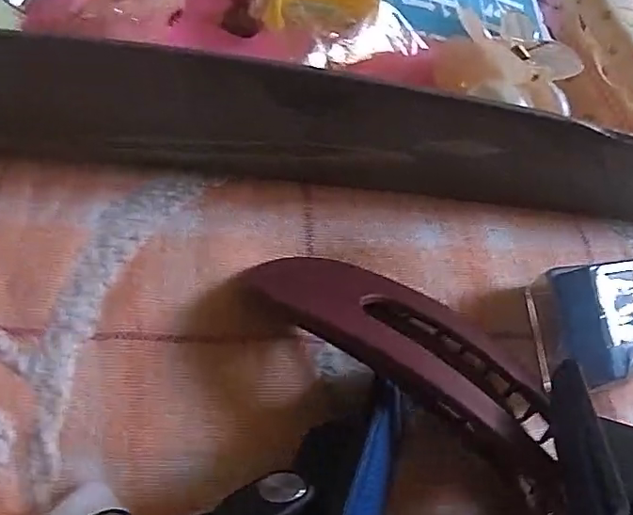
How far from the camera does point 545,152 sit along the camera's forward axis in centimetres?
13.5

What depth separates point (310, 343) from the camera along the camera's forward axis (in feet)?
0.40

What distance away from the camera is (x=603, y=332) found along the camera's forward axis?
11.8 cm

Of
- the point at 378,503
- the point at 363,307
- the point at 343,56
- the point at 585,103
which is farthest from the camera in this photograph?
the point at 585,103

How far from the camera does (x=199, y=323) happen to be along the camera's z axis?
120mm

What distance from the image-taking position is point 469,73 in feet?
0.50

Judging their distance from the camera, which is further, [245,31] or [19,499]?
[245,31]

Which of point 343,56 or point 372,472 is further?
point 343,56

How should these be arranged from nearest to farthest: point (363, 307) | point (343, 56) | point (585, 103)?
1. point (363, 307)
2. point (343, 56)
3. point (585, 103)

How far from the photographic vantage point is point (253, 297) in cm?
12.5

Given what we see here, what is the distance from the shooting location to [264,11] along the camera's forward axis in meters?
0.16

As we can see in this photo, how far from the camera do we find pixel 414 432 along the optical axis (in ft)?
0.40

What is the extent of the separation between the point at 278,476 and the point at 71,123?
0.284 ft

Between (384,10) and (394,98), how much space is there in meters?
0.06

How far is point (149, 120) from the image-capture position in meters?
0.12

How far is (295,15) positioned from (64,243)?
88mm

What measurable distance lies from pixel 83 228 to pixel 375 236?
2.74 inches

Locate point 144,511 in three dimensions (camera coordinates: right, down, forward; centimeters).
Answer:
(-3.5, 4.7, 10.0)

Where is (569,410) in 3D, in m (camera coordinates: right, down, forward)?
(0.044, 0.028, 0.094)

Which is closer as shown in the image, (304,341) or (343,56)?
(304,341)

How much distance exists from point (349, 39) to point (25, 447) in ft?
0.43

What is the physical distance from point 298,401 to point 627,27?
15.4 cm

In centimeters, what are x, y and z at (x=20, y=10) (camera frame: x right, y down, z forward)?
(-7.1, -5.3, 11.1)
